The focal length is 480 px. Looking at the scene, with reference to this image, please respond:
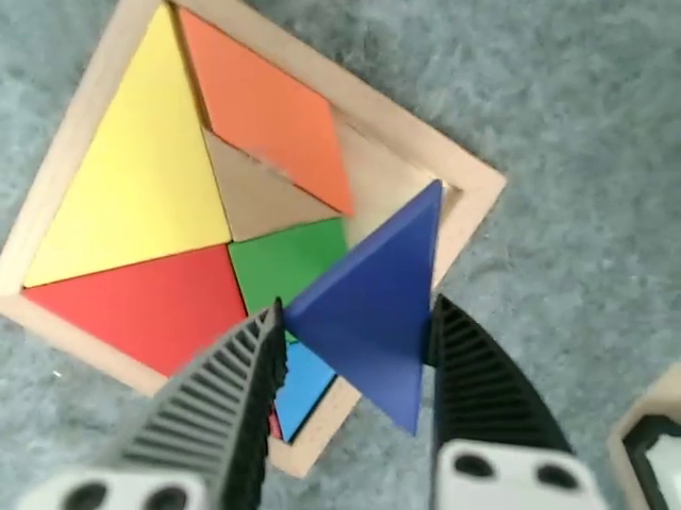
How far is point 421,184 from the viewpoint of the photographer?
0.137 m

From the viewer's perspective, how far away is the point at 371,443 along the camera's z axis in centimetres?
16.4

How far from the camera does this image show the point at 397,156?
0.440ft

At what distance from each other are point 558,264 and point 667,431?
73mm

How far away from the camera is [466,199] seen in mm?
138

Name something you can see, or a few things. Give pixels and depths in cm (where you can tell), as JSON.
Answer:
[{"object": "big yellow triangle", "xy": [139, 181], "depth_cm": 13.4}, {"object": "blue triangle", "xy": [378, 281]}, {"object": "red triangle", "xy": [144, 310], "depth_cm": 14.7}, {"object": "orange parallelogram", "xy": [271, 106], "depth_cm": 12.6}, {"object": "tray", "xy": [470, 179], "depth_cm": 13.5}]

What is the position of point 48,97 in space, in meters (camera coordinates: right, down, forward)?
(-0.080, -0.043, 0.139)

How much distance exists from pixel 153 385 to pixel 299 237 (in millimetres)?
68

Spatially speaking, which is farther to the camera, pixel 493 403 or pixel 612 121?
pixel 612 121

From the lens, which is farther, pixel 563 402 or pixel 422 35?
pixel 563 402

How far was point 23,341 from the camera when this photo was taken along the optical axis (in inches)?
6.33

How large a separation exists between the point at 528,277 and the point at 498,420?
70mm

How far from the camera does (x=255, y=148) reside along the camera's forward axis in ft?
0.427

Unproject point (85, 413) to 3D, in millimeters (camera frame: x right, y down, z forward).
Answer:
(-83, 56, 166)

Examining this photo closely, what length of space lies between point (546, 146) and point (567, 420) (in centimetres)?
9.1

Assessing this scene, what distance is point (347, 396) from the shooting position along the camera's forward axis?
0.153m

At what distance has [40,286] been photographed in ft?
0.481
